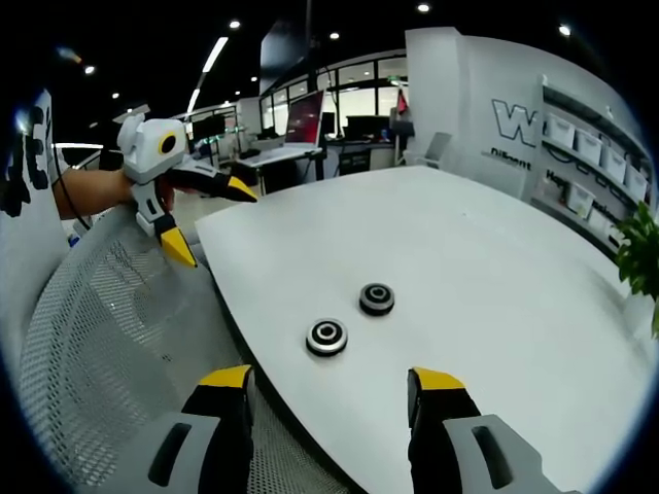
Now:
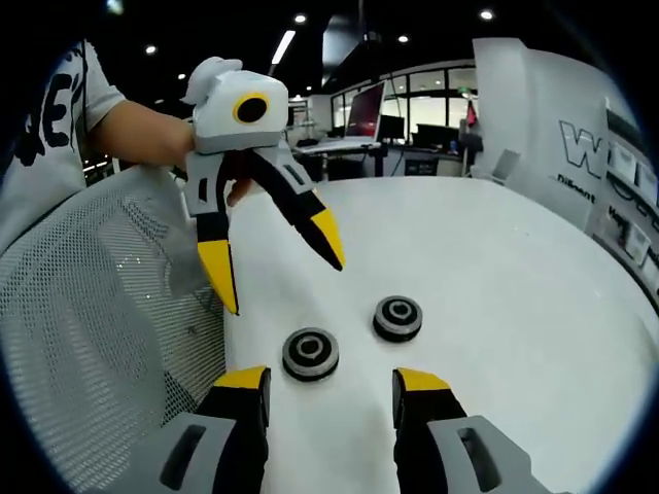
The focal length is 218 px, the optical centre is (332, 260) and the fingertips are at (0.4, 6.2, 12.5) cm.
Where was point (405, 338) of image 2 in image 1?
[384, 311]
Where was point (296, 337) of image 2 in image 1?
[315, 324]
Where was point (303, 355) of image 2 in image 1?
[324, 337]
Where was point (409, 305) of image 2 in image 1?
[384, 288]
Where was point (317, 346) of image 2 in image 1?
[332, 330]
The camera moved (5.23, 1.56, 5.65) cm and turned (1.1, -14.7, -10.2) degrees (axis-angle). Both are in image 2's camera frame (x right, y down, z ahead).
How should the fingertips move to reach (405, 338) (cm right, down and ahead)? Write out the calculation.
In image 1: (384, 311)
Lens distortion: small
Without the rotation = (384, 311) rotated by (-1.1, 14.7, 10.2) degrees = (437, 335)
Disparity in x = 437 − 405 = 32 px
Pixels from centre = 437 − 332 = 105 px
Depth = (focal length × move right − pixels from centre × move ahead) ÷ disparity = (218 × 5.23 − 105 × 5.65) ÷ 32 = (1140.14 − 593.25) ÷ 32 = 546.89 ÷ 32 = 17.1 cm
Right of the camera ≈ 6.2 cm
Down from the camera ≈ 6.6 cm
From the fingertips = (right, down, depth) − fingertips = (6.2, 6.6, 17.1) − (0.4, 6.2, 12.5) = (5.8, 0.4, 4.6) cm
Between the fingers? no
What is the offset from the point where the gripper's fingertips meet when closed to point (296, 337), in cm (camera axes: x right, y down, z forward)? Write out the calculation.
In image 1: (315, 324)
Lens distortion: small
Without the rotation = (315, 324) rotated by (-1.1, 14.7, 10.2) degrees = (359, 330)
Disparity in x = 359 − 296 = 63 px
Pixels from centre = 359 − 332 = 27 px
Depth = (focal length × move right − pixels from centre × move ahead) ÷ disparity = (218 × 5.23 − 27 × 5.65) ÷ 63 = (1140.14 − 152.55) ÷ 63 = 987.59 ÷ 63 = 15.7 cm
Right of the camera ≈ -2.7 cm
Down from the camera ≈ 5.8 cm
From the fingertips = (right, down, depth) − fingertips = (-2.7, 5.8, 15.7) − (0.4, 6.2, 12.5) = (-3.1, -0.4, 3.2) cm
Between the fingers? no
